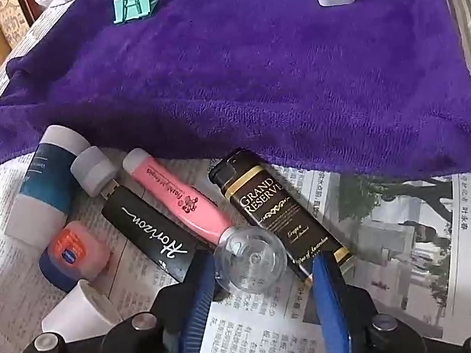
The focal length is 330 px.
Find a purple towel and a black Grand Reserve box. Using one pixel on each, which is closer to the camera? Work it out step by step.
Purple towel: at (256, 51), depth ≈ 20.5 cm
Black Grand Reserve box: at (279, 216), depth ≈ 14.3 cm
Depths: 14.3 < 20.5
Closer: black Grand Reserve box
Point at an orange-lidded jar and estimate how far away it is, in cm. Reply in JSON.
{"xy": [72, 254], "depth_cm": 14.6}
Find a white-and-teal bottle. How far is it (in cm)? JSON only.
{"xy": [42, 188], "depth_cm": 16.0}
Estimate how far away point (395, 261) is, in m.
0.131
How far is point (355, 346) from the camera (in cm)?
6.4
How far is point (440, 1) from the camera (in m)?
0.153
